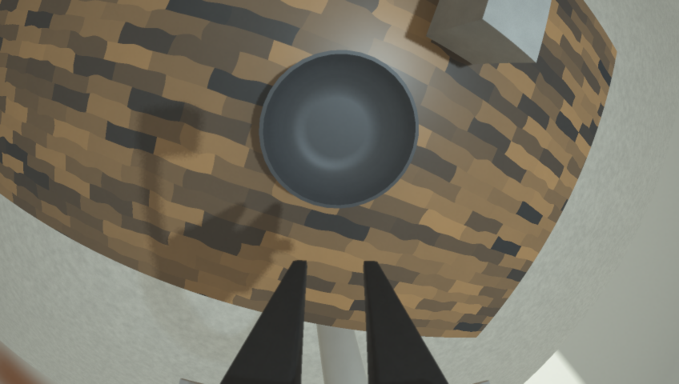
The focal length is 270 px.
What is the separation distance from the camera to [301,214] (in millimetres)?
255

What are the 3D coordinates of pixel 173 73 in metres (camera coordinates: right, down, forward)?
(-0.142, -0.101, 0.189)

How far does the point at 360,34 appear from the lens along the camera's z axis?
0.667ft

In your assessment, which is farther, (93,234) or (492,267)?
(492,267)

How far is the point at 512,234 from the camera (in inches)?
12.24

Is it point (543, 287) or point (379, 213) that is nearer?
point (379, 213)

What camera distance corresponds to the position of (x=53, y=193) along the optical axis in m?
0.197

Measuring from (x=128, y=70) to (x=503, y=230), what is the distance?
44.8 cm

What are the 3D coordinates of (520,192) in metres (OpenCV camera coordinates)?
(0.225, 0.001, 0.289)

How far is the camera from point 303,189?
0.221 metres

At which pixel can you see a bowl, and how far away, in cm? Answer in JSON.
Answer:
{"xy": [339, 129], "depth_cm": 22.7}

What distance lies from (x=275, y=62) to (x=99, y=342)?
270.7 centimetres

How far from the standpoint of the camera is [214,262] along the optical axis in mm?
259

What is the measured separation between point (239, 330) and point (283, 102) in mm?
1713

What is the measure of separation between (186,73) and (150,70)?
0.037 m

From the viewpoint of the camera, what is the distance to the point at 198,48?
18.6 centimetres

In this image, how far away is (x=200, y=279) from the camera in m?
0.265

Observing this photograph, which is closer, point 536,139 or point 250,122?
point 250,122
